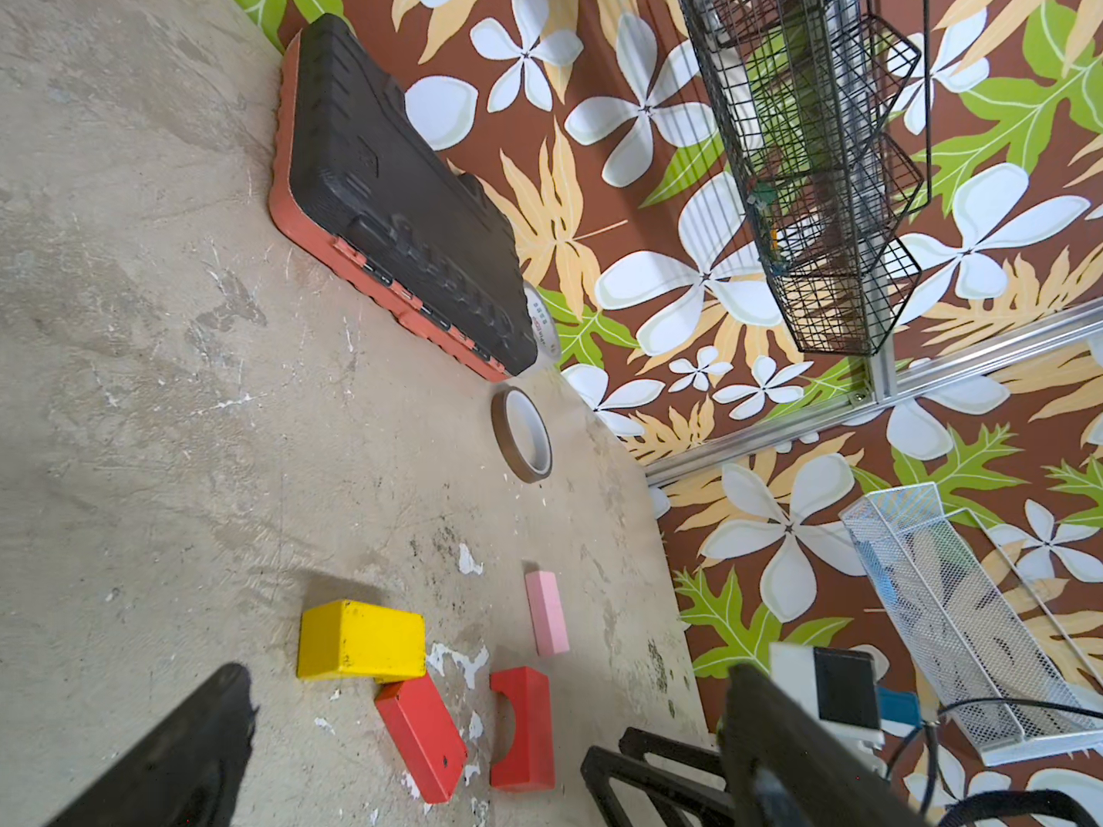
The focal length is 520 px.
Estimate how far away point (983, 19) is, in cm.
45.3
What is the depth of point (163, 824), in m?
0.070
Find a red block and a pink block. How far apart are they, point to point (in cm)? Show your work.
Red block: pixel (410, 704), depth ~ 26.9 cm
Pink block: pixel (549, 630), depth ~ 41.7 cm
Gap in the image plane ~ 9.3 cm
Depth gap = 41.7 - 26.9 = 14.8 cm
Straight-line distance = sqrt(gap in the image plane**2 + depth gap**2) = sqrt(9.3**2 + 14.8**2) = 17.5 cm
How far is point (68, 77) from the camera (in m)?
0.250
